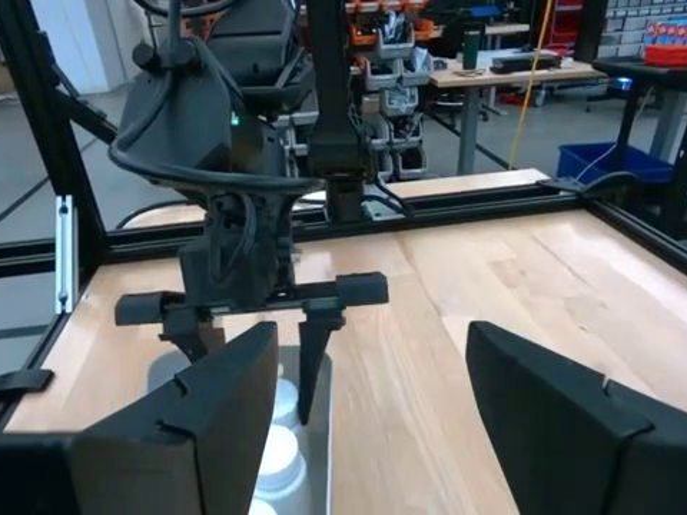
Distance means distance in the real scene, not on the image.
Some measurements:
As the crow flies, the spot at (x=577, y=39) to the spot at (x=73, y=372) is 107.6 inches.
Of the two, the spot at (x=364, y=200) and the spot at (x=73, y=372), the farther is the spot at (x=364, y=200).
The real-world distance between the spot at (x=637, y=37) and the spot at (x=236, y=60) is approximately 104.3 inches.
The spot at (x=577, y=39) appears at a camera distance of 94.2 inches.
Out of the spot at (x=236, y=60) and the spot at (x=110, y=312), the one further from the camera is the spot at (x=110, y=312).
